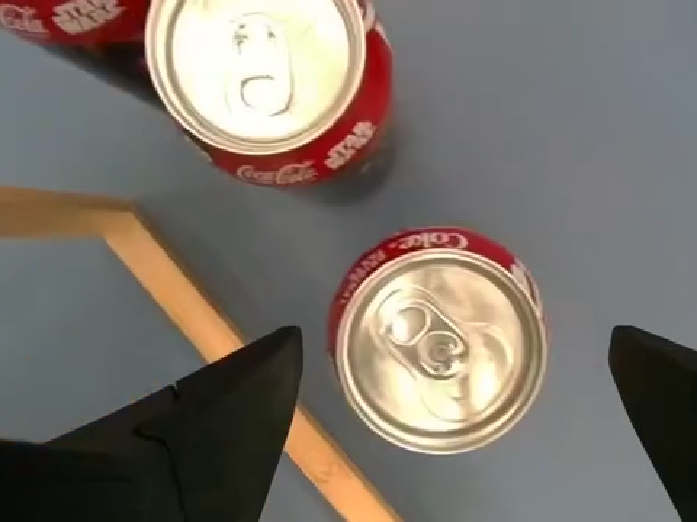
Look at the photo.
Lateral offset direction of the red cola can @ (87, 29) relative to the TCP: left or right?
left
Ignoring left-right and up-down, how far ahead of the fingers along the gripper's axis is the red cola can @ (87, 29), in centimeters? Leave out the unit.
5.1
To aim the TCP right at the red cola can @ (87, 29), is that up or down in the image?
up
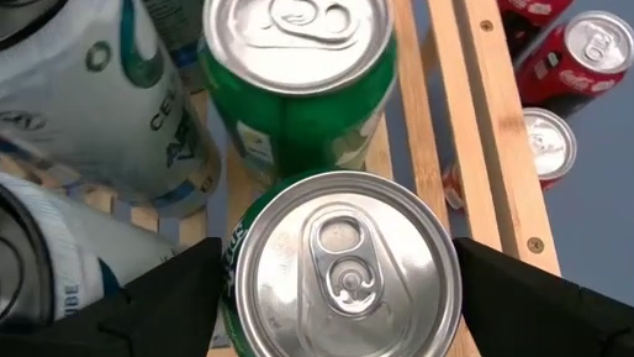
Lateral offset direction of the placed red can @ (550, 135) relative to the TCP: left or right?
right
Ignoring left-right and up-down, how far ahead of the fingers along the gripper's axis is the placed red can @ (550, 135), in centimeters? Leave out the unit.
18.5
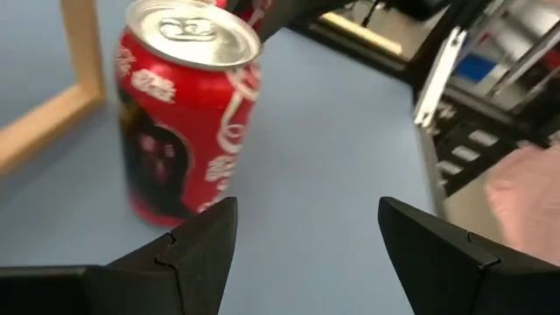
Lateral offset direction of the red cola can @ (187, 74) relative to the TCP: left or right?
left
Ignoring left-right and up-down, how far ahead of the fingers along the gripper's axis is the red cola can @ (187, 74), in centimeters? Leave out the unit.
2.6
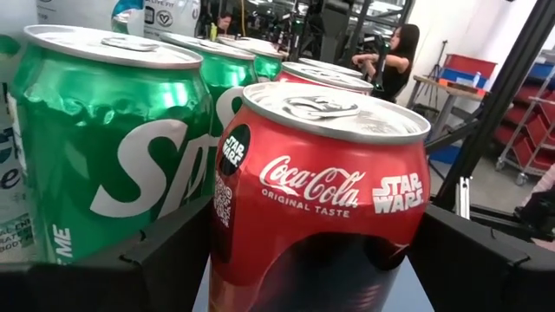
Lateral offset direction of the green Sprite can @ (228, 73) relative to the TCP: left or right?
left
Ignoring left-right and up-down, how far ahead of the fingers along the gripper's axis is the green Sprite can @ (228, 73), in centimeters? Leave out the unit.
5.7
